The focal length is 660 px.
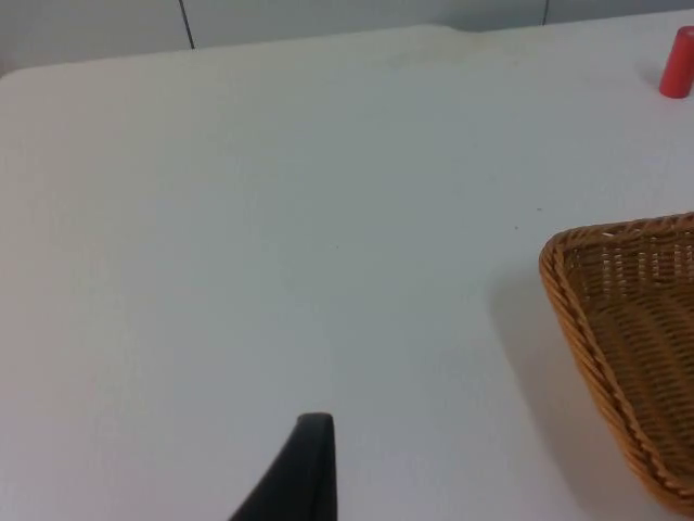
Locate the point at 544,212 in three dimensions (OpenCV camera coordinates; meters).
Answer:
(0.162, -0.050, 0.559)

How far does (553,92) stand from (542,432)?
0.381 meters

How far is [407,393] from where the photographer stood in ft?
1.474

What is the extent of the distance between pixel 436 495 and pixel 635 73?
0.502 metres

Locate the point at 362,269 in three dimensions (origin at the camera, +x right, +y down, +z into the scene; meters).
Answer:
(0.009, -0.002, 0.525)

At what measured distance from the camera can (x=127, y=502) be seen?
40.8cm

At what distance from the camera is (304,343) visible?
0.480 metres

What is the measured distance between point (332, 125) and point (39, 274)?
296mm

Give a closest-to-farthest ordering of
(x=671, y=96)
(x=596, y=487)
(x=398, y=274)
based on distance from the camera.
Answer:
1. (x=596, y=487)
2. (x=398, y=274)
3. (x=671, y=96)

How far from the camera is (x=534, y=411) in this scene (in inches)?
17.18

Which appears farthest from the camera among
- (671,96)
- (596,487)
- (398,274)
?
(671,96)

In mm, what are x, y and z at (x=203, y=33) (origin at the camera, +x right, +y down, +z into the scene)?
(-165, -267, 749)

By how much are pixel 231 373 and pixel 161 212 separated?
0.186 meters

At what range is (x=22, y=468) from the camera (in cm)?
42.6

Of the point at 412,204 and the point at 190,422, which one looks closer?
the point at 190,422

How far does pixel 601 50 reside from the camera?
71.7 centimetres

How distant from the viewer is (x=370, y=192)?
0.585 metres

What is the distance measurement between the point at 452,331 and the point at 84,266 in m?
0.298

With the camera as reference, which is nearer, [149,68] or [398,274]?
[398,274]

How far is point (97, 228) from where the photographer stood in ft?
1.868

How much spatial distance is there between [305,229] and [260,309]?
0.295 ft

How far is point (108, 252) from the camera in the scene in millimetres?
550

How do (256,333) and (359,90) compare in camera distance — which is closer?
(256,333)
